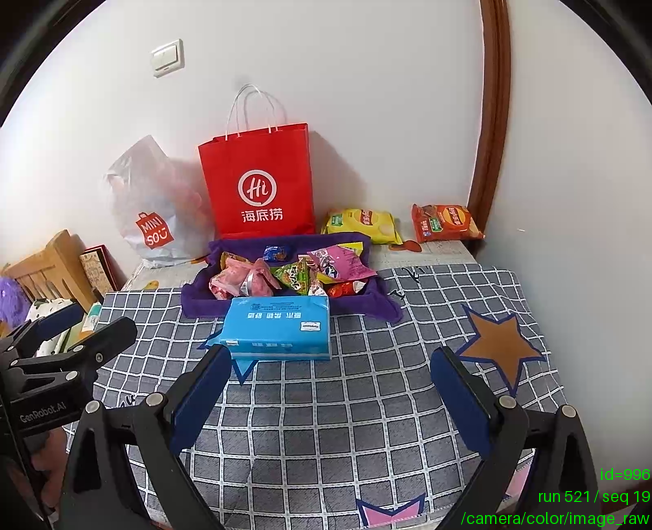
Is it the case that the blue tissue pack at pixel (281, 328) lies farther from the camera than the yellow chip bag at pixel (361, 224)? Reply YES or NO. NO
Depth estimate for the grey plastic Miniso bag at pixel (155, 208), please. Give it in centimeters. 43.6cm
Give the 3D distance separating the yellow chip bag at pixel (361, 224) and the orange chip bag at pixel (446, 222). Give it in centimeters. 23.1cm
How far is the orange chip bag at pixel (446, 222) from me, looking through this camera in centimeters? 59.7cm
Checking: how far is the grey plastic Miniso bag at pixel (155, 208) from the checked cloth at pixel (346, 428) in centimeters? 55.3cm
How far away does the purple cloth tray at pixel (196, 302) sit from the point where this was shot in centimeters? 40.0cm
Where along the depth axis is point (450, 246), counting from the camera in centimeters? 58.5cm
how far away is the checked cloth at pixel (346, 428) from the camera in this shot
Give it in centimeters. 26.9cm
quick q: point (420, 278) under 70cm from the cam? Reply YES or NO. YES
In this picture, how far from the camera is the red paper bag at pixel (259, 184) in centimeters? 48.3cm
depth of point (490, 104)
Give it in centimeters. 41.9cm
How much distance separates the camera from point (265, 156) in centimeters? 44.2cm
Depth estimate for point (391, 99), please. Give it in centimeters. 46.2cm
